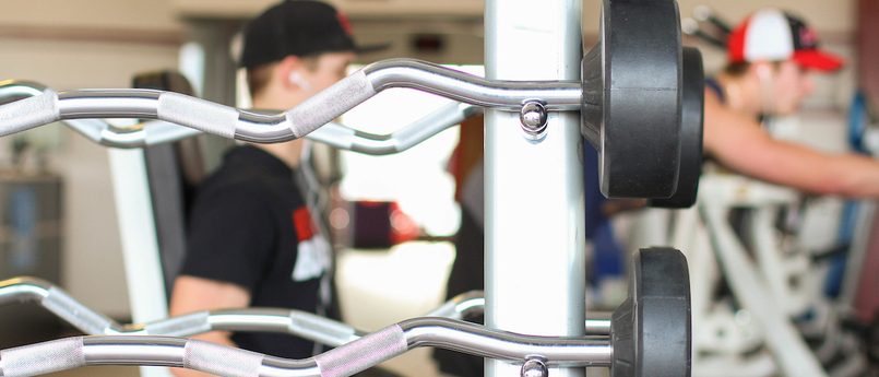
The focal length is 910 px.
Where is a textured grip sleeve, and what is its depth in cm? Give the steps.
Pixel: (330, 104)
Opposite edges: (290, 127), (368, 81)
Size in the image = √((368 − 290)² + (127 − 81)²) = 91 px
True size ≈ 10.1 cm
Depth = focal length × true size ÷ size in the image = 910 × 10.1 ÷ 91 = 101.0 cm
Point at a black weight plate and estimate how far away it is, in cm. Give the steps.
Pixel: (689, 133)
Opposite edges: (681, 208), (697, 48)
Size in the image = √((697 − 681)² + (208 − 48)²) = 161 px
True size ≈ 21.2 cm
Depth = focal length × true size ÷ size in the image = 910 × 21.2 ÷ 161 = 119.8 cm
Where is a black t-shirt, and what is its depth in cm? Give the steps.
Pixel: (260, 244)
Opposite edges: (227, 154), (304, 355)
Size in the image = √((304 − 227)² + (355 − 154)²) = 215 px
True size ≈ 50.9 cm
Depth = focal length × true size ÷ size in the image = 910 × 50.9 ÷ 215 = 215.4 cm
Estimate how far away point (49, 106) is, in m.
1.02
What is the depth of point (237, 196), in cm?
209.5
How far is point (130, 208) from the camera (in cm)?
196.3
